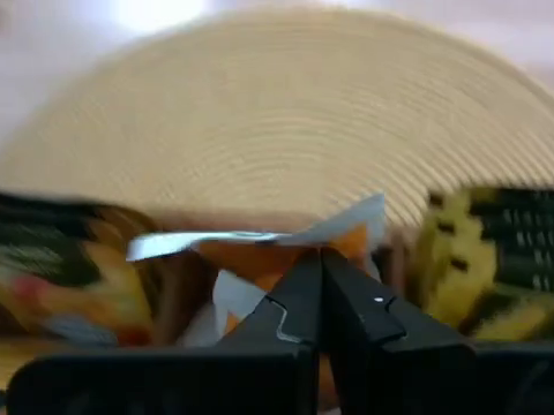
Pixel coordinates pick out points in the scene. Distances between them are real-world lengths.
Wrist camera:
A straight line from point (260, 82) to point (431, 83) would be 10 centimeters long.
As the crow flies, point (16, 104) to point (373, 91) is 21 centimeters.
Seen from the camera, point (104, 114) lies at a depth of 22 centimeters.
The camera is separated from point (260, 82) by 22 centimeters.
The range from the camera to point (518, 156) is 19 centimeters.
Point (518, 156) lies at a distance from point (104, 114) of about 23 centimeters.
